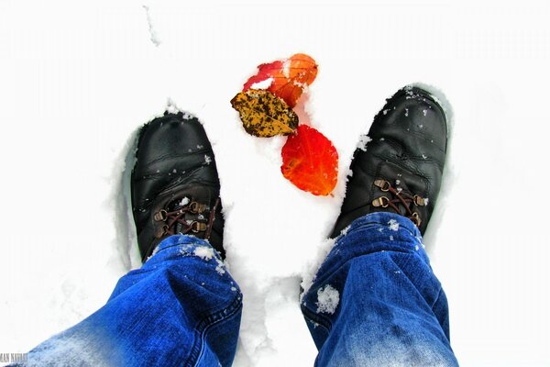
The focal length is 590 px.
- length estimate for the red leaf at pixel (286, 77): 8 cm
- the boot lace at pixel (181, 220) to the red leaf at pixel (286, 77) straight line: 21 cm
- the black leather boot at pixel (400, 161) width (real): 11 cm
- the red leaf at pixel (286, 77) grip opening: 5 cm
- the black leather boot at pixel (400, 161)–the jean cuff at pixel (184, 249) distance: 29 cm
